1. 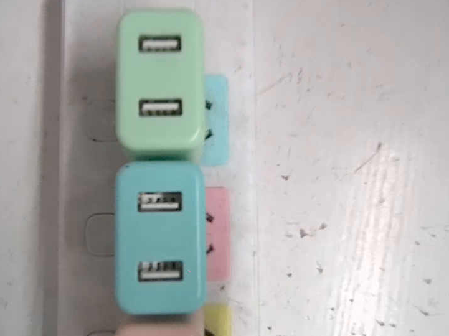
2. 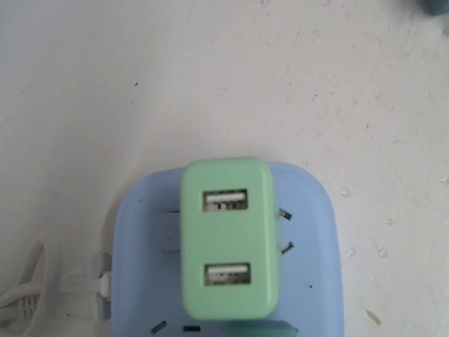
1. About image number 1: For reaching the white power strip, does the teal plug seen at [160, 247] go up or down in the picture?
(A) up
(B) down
A
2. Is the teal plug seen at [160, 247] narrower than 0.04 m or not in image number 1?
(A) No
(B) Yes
B
